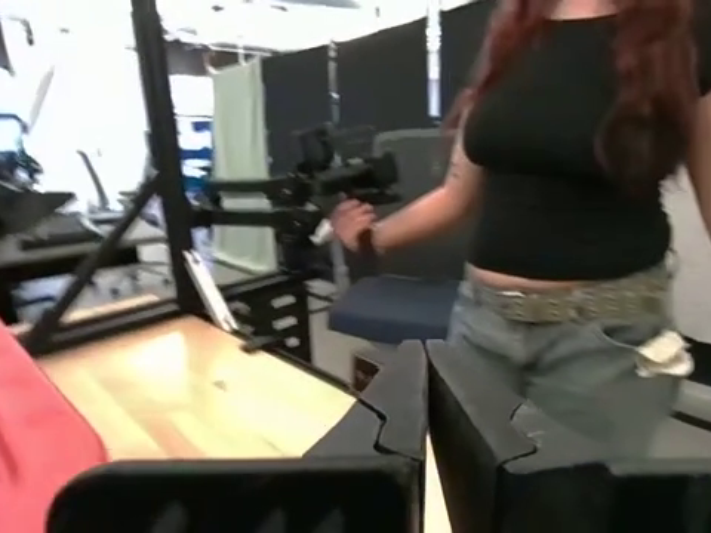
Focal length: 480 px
- What's the depth of the surface at (119, 119) in this frame in inches?
- About 165.7 inches from the camera.
- Does the surface at (245, 388) lie farther from the camera than the person at (568, 193)? True or false?
- false
- What distance separates the surface at (139, 327) from the camera in inches?
- It's about 30.5 inches away.
- distance from camera to the surface at (80, 62) in inches?
- The surface at (80, 62) sits about 160.2 inches away.
- As seen in the photo, which lies farther from the camera: the surface at (222, 401) or the surface at (602, 373)?
- That's the surface at (602, 373).
- Depth estimate for the surface at (353, 157), please. (in inches)
- Looks like 37.8 inches.
